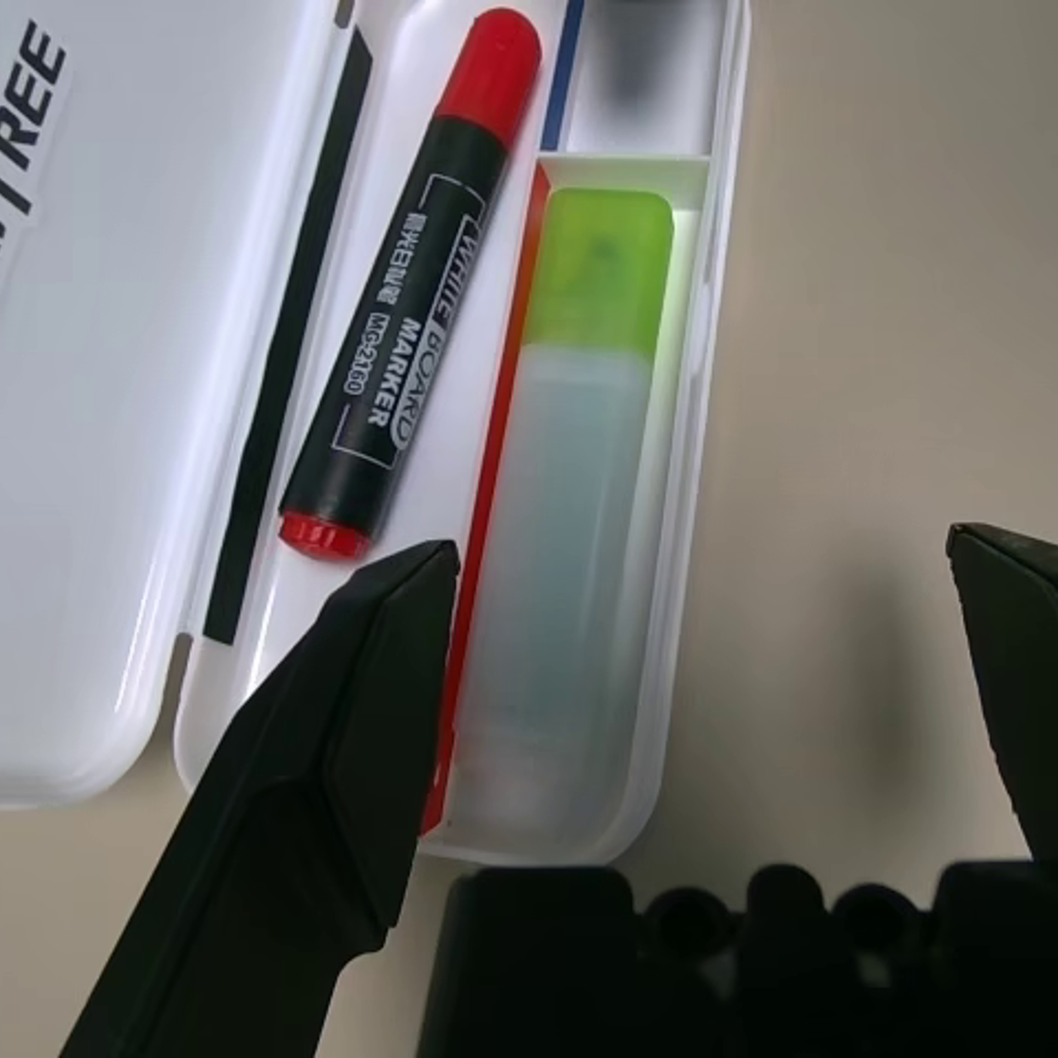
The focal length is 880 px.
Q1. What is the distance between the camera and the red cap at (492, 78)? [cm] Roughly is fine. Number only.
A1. 18

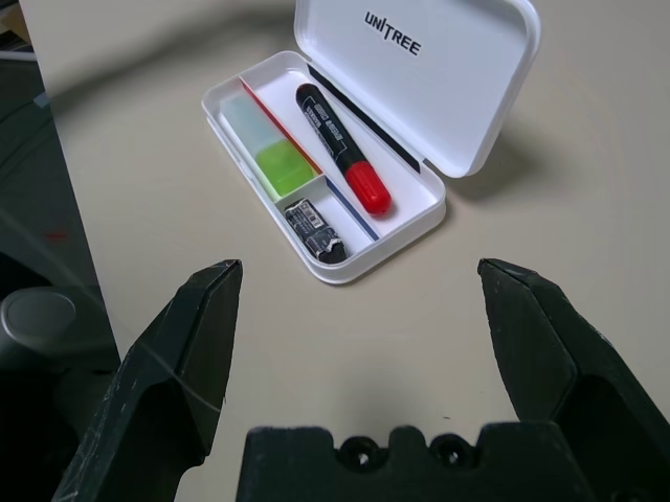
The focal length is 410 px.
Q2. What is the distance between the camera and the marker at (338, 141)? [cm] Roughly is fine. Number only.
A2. 25

